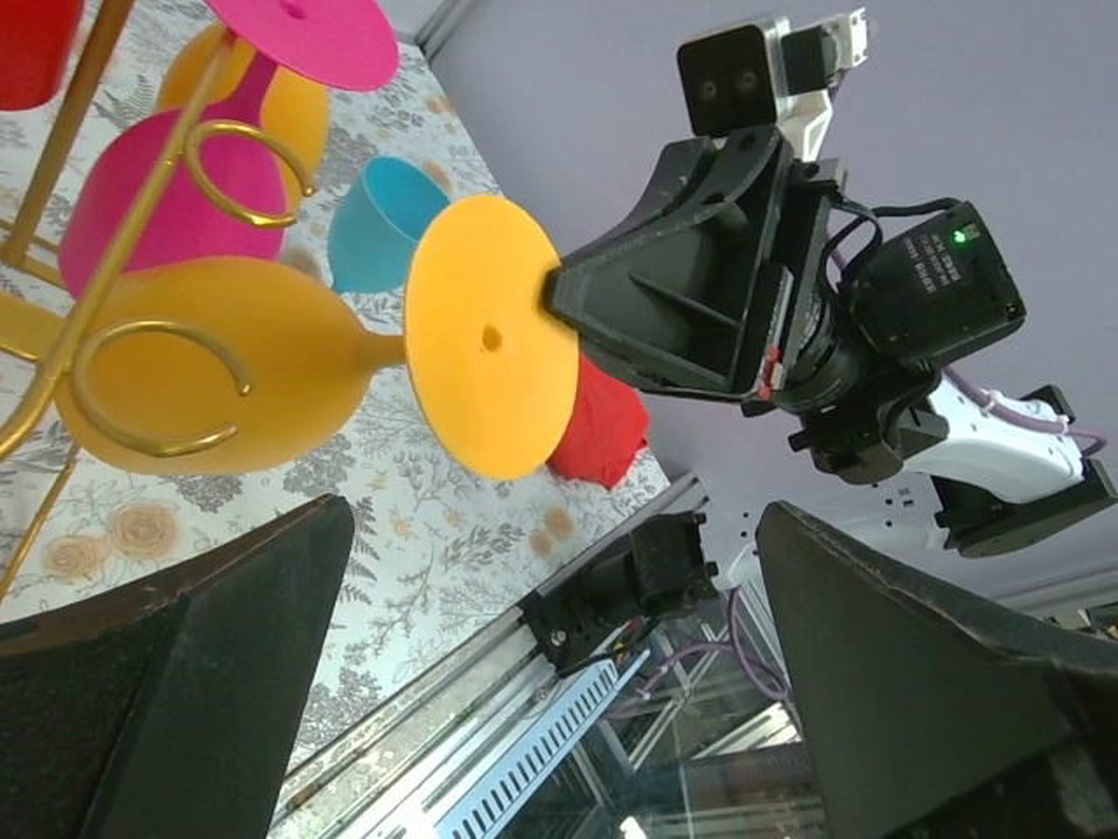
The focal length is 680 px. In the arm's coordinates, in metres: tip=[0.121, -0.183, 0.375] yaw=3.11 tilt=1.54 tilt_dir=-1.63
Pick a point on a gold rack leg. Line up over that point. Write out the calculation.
Gold rack leg: at (53, 497)
Spot straight below the gripper: (88, 763)
Offset right in the picture ≈ -0.074 m
Offset up in the picture ≈ 0.125 m
Picture right, in the arm's axes = (cos(yaw), sin(yaw)) = (cos(3.11), sin(3.11)) = (-1.000, 0.032)
Picture up, in the arm's axes = (-sin(yaw), cos(yaw)) = (-0.032, -1.000)
Move = offset right · picture right + offset up · picture up = -0.074 · (-1.000, 0.032) + 0.125 · (-0.032, -1.000) = (0.070, -0.127) m
Target = tip + move = (0.121, -0.183) + (0.070, -0.127) = (0.191, -0.310) m
Distance to move = √(0.070² + (-0.127)²) = 0.145 m
Lined up before the move (within 0.02 m)? 0.145 ≥ 0.02, so no
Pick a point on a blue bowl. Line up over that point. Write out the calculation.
Blue bowl: at (374, 245)
Spot straight below the gripper: (88, 763)
Offset right in the picture ≈ 0.026 m
Offset up in the picture ≈ 0.327 m
Picture right, in the arm's axes = (cos(yaw), sin(yaw)) = (cos(3.11), sin(3.11)) = (-1.000, 0.032)
Picture up, in the arm's axes = (-sin(yaw), cos(yaw)) = (-0.032, -1.000)
Move = offset right · picture right + offset up · picture up = 0.026 · (-1.000, 0.032) + 0.327 · (-0.032, -1.000) = (-0.036, -0.326) m
Target = tip + move = (0.121, -0.183) + (-0.036, -0.326) = (0.085, -0.509) m
Distance to move = √((-0.036)² + (-0.326)²) = 0.328 m
Lined up before the move (within 0.02 m)? 0.328 ≥ 0.02, so no
